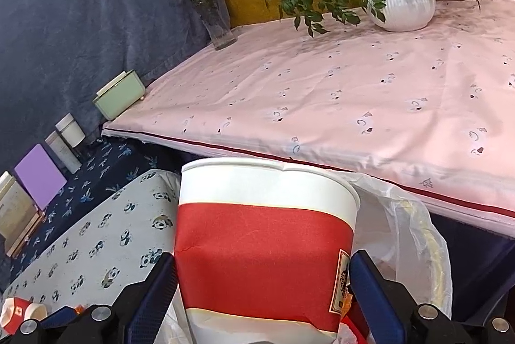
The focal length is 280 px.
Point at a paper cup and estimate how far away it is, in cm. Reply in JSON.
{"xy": [265, 235], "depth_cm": 11.0}
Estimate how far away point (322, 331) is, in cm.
10.5
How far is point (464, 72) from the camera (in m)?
0.276
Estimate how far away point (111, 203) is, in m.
0.489
